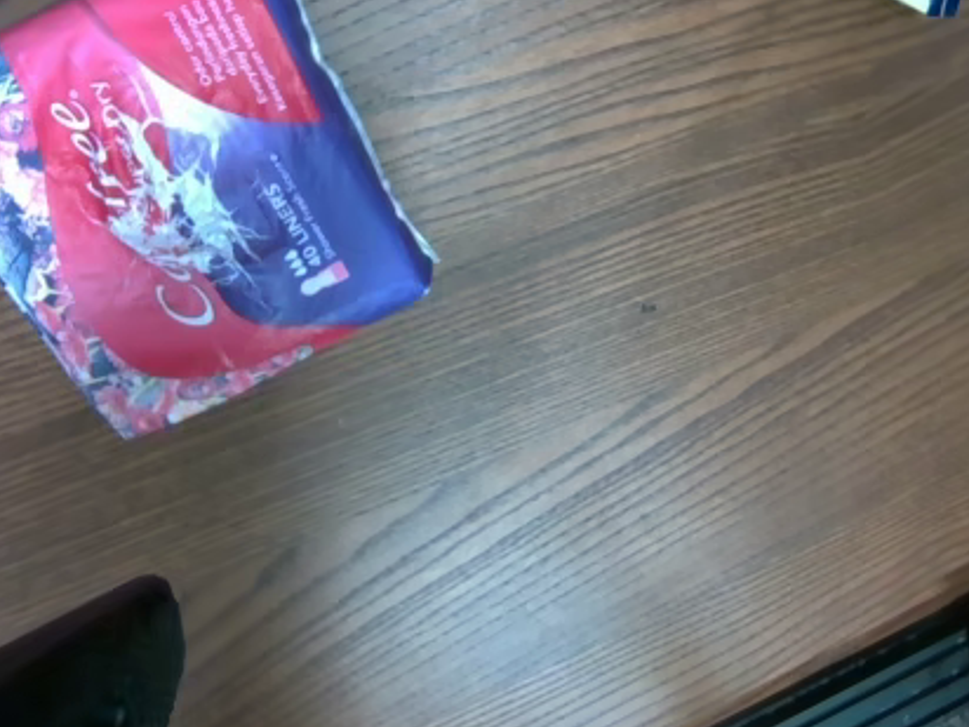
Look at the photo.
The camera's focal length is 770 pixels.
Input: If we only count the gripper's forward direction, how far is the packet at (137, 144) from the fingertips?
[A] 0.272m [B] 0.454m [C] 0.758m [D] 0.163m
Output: D
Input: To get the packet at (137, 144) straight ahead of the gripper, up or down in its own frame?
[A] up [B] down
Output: A
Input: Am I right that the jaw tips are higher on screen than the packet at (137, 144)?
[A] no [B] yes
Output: A
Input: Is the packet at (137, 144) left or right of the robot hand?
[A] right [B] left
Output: B
